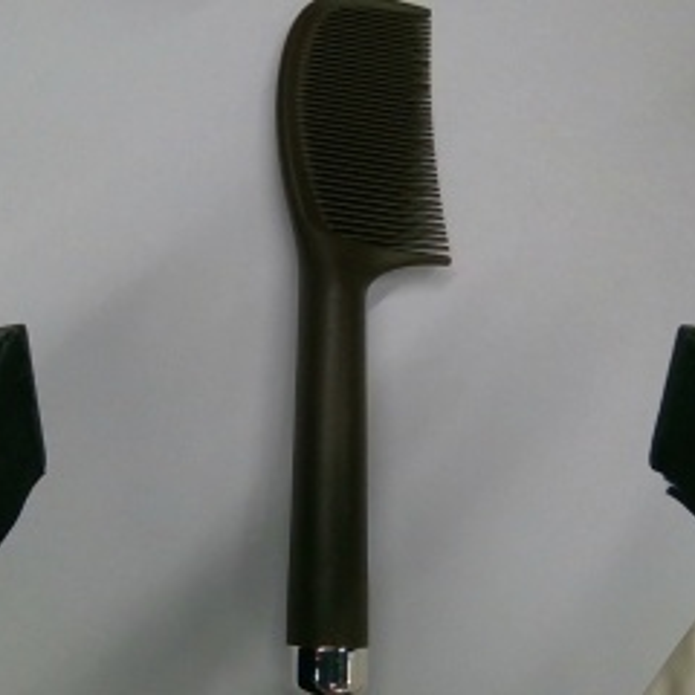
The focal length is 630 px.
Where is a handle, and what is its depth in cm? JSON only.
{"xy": [325, 621], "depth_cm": 13.7}
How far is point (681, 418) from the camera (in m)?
0.09
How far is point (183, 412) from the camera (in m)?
0.17
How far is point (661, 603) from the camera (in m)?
0.17
